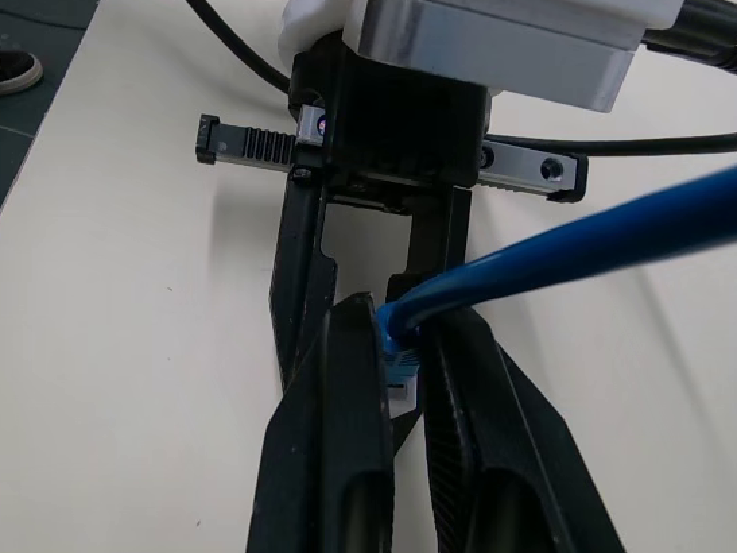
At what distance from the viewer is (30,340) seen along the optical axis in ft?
0.51

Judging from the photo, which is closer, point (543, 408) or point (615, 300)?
point (543, 408)

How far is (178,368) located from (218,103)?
4.28 inches

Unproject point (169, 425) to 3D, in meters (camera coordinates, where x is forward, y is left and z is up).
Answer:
(0.152, 0.058, -0.043)

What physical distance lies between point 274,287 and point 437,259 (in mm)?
41

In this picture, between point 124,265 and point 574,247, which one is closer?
point 574,247

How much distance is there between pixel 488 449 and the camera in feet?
0.20

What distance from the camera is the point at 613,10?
0.08 meters

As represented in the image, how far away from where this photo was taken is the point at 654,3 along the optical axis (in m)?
0.07

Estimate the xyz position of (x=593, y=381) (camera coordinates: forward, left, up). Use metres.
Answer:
(0.203, -0.084, -0.039)

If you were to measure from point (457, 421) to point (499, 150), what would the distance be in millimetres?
96

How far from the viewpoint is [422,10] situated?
76 mm

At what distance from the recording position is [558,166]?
147 millimetres

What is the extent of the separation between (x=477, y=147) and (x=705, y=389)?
157 millimetres

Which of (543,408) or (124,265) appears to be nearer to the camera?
(543,408)

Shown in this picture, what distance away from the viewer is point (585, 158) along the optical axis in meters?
0.15

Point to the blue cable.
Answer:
(588, 239)

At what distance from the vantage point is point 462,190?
0.13 m
